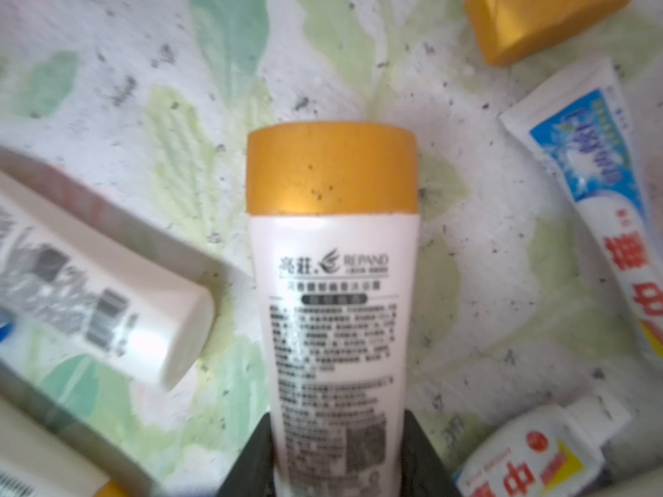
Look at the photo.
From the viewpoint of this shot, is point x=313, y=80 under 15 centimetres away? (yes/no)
yes
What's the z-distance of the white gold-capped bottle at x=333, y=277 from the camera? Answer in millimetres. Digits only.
70
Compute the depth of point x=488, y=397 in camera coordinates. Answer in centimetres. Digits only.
10.6
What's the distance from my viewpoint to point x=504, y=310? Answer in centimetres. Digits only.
10.2
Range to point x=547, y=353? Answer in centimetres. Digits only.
10.1
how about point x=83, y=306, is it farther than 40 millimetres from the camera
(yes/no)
yes
